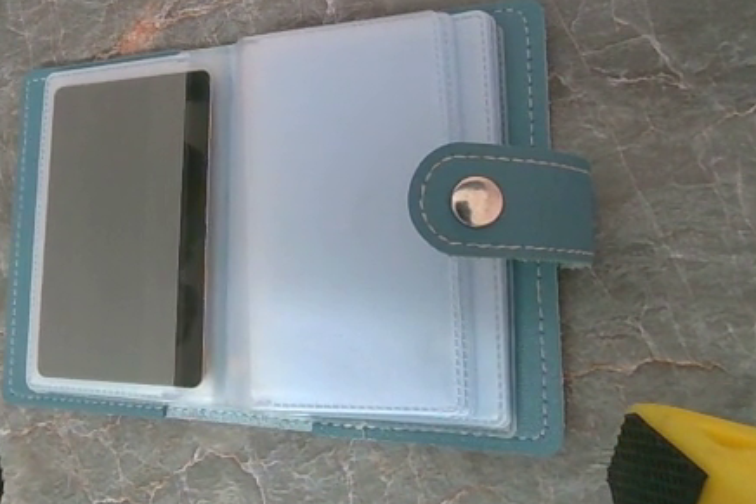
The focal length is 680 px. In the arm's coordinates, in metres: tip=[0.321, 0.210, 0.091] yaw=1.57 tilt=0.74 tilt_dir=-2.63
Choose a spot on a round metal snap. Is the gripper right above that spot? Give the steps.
Round metal snap: pixel (477, 196)
Going straight down, the gripper lands at: (423, 384)
Offset right in the picture ~ 0.018 m
Offset up in the picture ~ 0.038 m
Picture right, in the arm's axes = (cos(yaw), sin(yaw)) = (cos(1.57), sin(1.57)) = (0.001, 1.000)
Picture up, in the arm's axes = (-sin(yaw), cos(yaw)) = (-1.000, 0.001)
Move = offset right * picture right + offset up * picture up = 0.018 * (0.001, 1.000) + 0.038 * (-1.000, 0.001) = (-0.038, 0.018) m
Target = tip + move = (0.321, 0.210) + (-0.038, 0.018) = (0.283, 0.228) m
Length of the move = sqrt((-0.038)**2 + 0.018**2) = 0.042 m
Lined up (within 0.02 m)? 0.042 >= 0.02, so no
